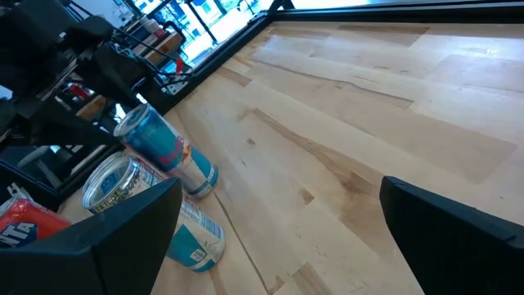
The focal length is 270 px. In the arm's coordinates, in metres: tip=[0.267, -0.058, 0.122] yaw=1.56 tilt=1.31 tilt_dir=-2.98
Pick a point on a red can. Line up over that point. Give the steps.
Red can: at (29, 222)
Spot straight below the gripper: below the image
Error right in the image ~ -0.408 m
Error up in the image ~ 0.150 m
Image right, in the arm's axes = (cos(yaw), sin(yaw)) = (cos(1.56), sin(1.56)) = (0.011, 1.000)
Image up, in the arm's axes = (-sin(yaw), cos(yaw)) = (-1.000, 0.011)
Move = error right * image right + error up * image up = -0.408 * (0.011, 1.000) + 0.150 * (-1.000, 0.011) = (-0.154, -0.406) m
Target = tip + move = (0.267, -0.058) + (-0.154, -0.406) = (0.113, -0.464) m
Length of the move = sqrt((-0.154)**2 + (-0.406)**2) = 0.434 m
Lined up already (within 0.02 m)? 0.434 >= 0.02, so no
